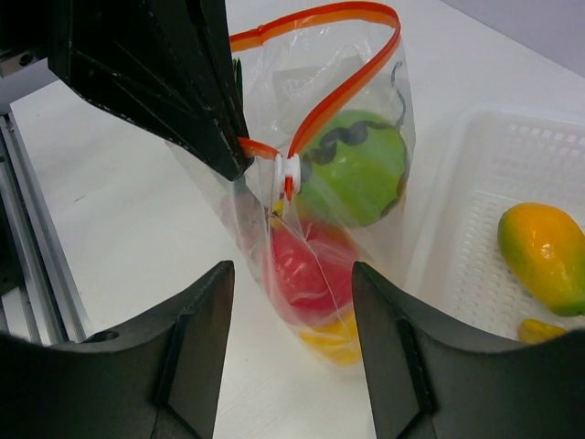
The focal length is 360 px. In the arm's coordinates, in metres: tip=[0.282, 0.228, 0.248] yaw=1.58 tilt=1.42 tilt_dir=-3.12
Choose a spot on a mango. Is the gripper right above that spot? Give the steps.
Mango: pixel (541, 241)
Going straight down, the gripper lands at: (319, 367)
Gap right in the picture ≈ 0.204 m
Gap up in the picture ≈ 0.087 m
Picture right, in the arm's axes = (cos(yaw), sin(yaw)) = (cos(1.58), sin(1.58)) = (-0.009, 1.000)
Picture up, in the arm's axes = (-sin(yaw), cos(yaw)) = (-1.000, -0.009)
Move = gap right · picture right + gap up · picture up = 0.204 · (-0.009, 1.000) + 0.087 · (-1.000, -0.009) = (-0.089, 0.203) m
Target = tip + move = (0.282, 0.228) + (-0.089, 0.203) = (0.193, 0.431) m
Distance to move = √((-0.089)² + 0.203²) = 0.222 m
Lined up (within 0.02 m)? 0.222 ≥ 0.02, so no
